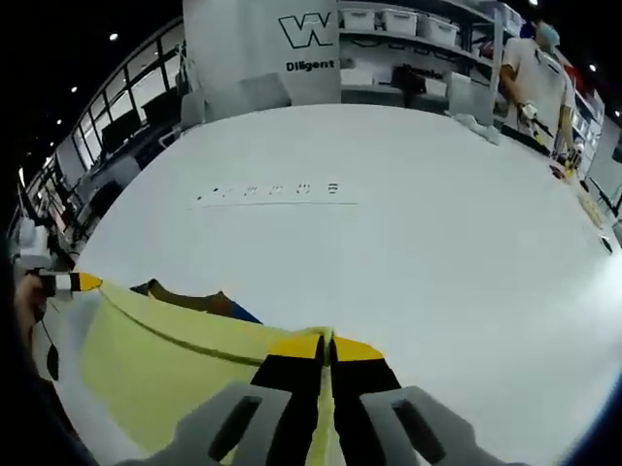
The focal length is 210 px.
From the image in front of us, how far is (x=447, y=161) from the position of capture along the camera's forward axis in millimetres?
331

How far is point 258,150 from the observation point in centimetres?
39.9

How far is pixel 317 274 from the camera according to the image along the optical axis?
196 mm

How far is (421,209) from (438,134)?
1.213 ft

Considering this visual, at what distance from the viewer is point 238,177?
33.1 cm

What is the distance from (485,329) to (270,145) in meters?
0.491

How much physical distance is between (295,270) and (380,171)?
0.214 meters

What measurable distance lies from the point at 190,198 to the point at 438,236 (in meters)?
0.394

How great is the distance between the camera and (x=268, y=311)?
174 mm

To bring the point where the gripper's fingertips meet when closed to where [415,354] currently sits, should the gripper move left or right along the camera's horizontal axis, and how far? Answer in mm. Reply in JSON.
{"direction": "right", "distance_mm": 65}

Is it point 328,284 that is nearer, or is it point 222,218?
point 328,284

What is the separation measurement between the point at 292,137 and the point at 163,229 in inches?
13.29

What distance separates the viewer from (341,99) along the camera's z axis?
1.431m

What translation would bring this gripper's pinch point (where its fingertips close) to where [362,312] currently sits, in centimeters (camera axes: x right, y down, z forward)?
(2.4, 0.5, 4.0)

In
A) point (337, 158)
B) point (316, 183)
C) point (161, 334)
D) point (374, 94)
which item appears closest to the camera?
point (161, 334)

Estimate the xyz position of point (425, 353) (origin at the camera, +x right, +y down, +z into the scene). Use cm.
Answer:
(8.6, 9.2, 13.6)

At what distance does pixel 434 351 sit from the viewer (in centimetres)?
13.5

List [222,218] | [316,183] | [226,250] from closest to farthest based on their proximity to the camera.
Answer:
[226,250] → [222,218] → [316,183]

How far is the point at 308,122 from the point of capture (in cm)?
50.0

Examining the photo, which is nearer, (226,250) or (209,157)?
(226,250)

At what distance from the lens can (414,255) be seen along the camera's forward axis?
0.200m

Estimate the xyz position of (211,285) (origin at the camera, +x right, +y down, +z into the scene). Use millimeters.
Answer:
(-118, 47, 193)

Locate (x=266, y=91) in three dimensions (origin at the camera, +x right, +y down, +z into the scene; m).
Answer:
(-0.478, -1.319, 1.389)

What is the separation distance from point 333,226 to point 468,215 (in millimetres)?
195

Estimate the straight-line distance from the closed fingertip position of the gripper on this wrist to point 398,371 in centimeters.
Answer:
6.8

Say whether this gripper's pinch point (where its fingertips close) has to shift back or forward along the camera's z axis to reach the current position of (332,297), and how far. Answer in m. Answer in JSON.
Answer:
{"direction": "forward", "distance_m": 0.051}

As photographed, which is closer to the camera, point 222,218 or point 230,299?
point 230,299
